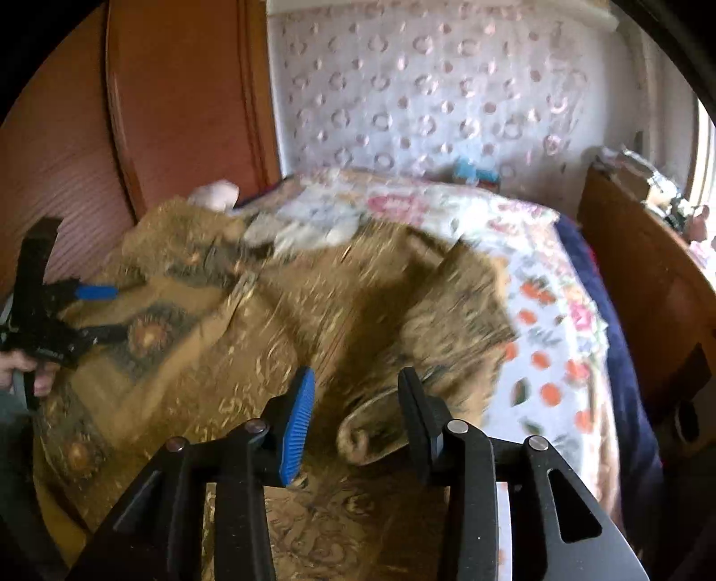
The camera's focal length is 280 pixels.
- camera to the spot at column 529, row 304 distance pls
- 0.254 m, roughly.
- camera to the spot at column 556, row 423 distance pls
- 0.158 m, roughly.
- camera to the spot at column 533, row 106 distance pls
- 1.196 m, roughly.
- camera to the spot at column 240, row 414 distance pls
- 0.180 m, roughly.
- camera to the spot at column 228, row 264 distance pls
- 0.329 m, roughly.
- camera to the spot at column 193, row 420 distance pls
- 0.174 m, roughly.
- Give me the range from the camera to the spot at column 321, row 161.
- Somewhere near 2.015 m.
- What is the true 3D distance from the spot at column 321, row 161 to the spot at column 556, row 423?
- My estimate is 2.281 m.
